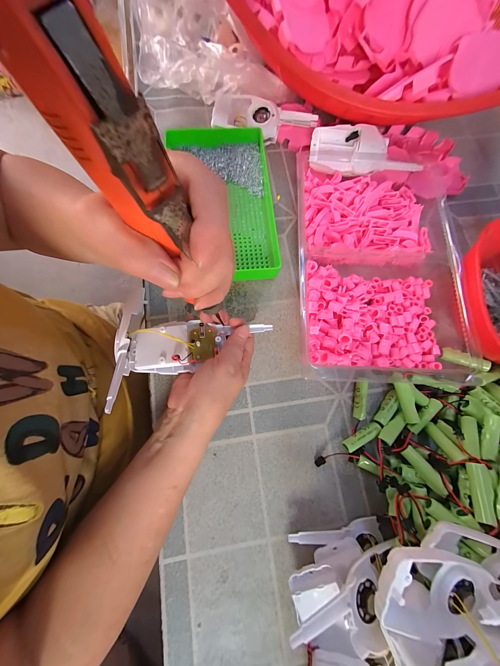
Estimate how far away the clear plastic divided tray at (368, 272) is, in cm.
32.6
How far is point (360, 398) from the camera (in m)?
0.29
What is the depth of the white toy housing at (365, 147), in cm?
34.3
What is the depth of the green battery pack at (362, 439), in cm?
28.5
